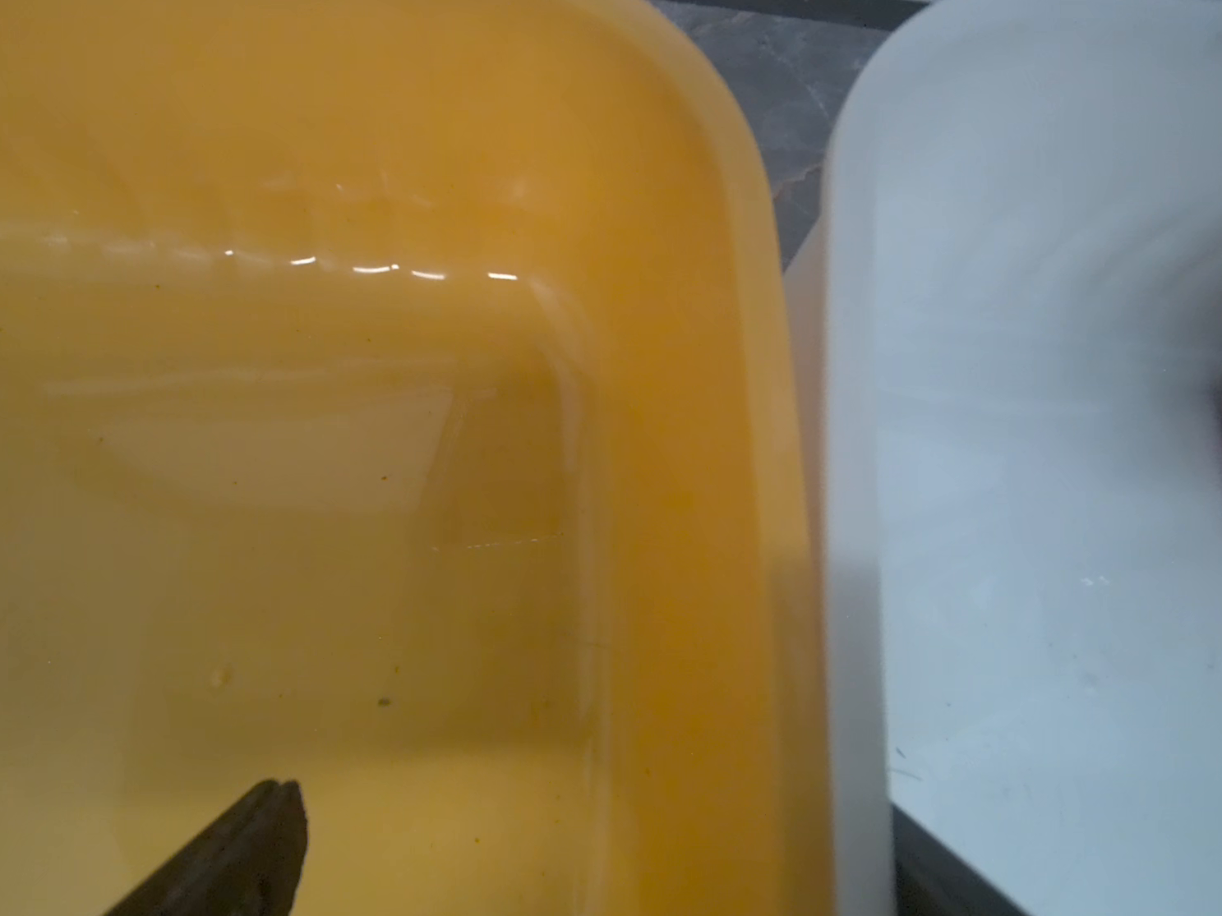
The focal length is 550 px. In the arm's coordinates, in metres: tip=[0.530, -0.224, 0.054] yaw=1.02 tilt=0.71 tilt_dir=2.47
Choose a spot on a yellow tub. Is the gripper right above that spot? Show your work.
Yellow tub: at (283, 414)
Going straight down, the gripper lands at: (537, 751)
Error right in the image: about -0.067 m
Error up in the image: about 0.079 m
Image right, in the arm's axes = (cos(yaw), sin(yaw)) = (cos(1.02), sin(1.02)) = (0.523, 0.852)
Image up, in the arm's axes = (-sin(yaw), cos(yaw)) = (-0.852, 0.523)
Move = error right * image right + error up * image up = -0.067 * (0.523, 0.852) + 0.079 * (-0.852, 0.523) = (-0.102, -0.016) m
Target = tip + move = (0.530, -0.224) + (-0.102, -0.016) = (0.428, -0.240) m
Distance to move = sqrt((-0.102)^2 + (-0.016)^2) = 0.103 m
Lined up (within 0.02 m)? 0.103 >= 0.02, so no
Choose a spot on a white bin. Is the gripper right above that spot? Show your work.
White bin: at (1083, 229)
Going straight down, the gripper lands at: (537, 751)
Error right in the image: about 0.142 m
Error up in the image: about 0.122 m
Image right, in the arm's axes = (cos(yaw), sin(yaw)) = (cos(1.02), sin(1.02)) = (0.523, 0.852)
Image up, in the arm's axes = (-sin(yaw), cos(yaw)) = (-0.852, 0.523)
Move = error right * image right + error up * image up = 0.142 * (0.523, 0.852) + 0.122 * (-0.852, 0.523) = (-0.030, 0.185) m
Target = tip + move = (0.530, -0.224) + (-0.030, 0.185) = (0.500, -0.039) m
Distance to move = sqrt((-0.030)^2 + 0.185^2) = 0.187 m
Lined up (within 0.02 m)? 0.187 >= 0.02, so no
